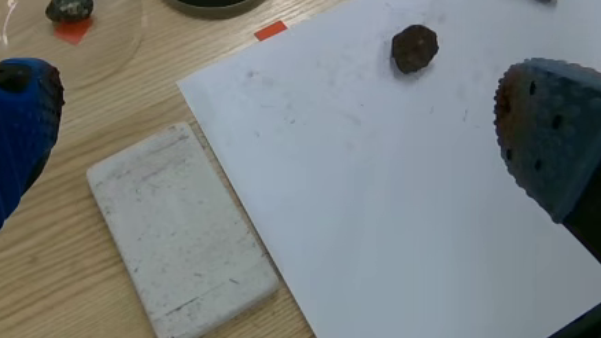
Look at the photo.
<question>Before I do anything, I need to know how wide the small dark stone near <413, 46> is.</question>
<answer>~0.027 m.</answer>
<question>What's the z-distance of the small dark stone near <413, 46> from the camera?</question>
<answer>~0.309 m.</answer>
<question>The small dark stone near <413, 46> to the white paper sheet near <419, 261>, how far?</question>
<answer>~0.118 m.</answer>
